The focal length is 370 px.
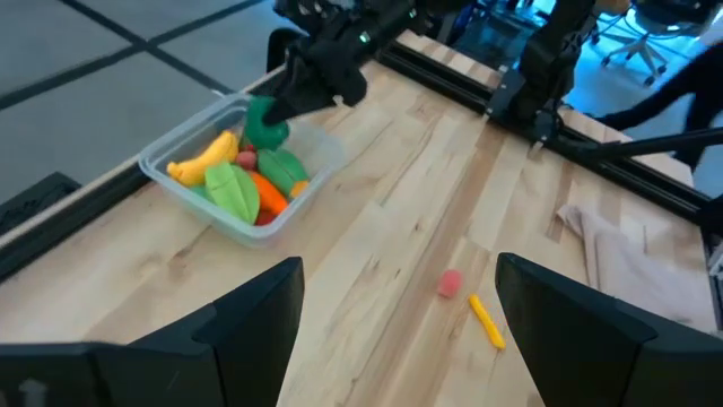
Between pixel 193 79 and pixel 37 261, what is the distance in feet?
5.77

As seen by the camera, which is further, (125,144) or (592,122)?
(125,144)

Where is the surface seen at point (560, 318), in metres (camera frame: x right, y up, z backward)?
(0.041, -0.023, -0.076)

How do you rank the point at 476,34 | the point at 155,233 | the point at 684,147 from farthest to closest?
the point at 476,34, the point at 684,147, the point at 155,233

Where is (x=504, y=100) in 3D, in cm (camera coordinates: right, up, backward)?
(26.7, 20.5, -69.7)

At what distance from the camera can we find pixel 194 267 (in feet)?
1.27

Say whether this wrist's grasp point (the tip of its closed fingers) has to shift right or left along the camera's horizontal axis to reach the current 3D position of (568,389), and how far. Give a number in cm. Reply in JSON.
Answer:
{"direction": "right", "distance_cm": 3.2}

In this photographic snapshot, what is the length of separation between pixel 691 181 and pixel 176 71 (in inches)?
82.47

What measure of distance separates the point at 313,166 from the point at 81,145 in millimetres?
1441

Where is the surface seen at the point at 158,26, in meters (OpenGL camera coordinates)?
(-1.186, 1.041, -2.085)

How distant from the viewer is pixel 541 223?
551 millimetres

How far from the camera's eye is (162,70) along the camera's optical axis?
1.86m

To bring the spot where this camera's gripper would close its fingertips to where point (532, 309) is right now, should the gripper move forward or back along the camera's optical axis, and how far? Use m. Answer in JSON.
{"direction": "back", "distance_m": 0.024}

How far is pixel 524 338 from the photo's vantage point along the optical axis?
0.296 feet

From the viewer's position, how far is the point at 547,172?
634mm

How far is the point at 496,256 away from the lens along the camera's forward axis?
49.2cm

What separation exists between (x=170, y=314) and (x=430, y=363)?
0.27 m

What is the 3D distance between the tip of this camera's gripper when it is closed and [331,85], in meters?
0.28

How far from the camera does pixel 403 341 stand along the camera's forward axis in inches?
15.32

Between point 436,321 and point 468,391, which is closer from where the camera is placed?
point 468,391

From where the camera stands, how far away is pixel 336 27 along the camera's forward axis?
1.196 ft

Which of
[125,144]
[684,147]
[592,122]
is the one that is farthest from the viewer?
[125,144]

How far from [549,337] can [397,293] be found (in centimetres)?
35.0

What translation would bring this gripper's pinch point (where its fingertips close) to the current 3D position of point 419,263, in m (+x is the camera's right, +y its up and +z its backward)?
(0.058, -0.051, -0.346)

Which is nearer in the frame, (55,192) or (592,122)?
(55,192)

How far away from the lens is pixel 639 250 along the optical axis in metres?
0.57

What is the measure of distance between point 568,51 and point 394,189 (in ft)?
1.12
